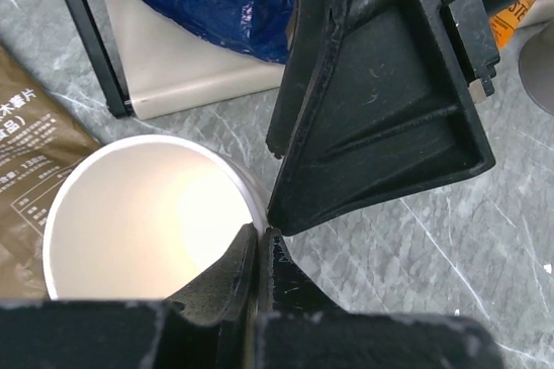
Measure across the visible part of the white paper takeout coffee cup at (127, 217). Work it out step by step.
Physical size ≈ 8.1 cm
Opposite edges: (49, 217), (265, 217)
Size in pixels = 265 - 49 = 216 px
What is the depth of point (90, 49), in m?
0.315
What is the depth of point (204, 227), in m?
0.206
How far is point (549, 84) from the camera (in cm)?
39.4
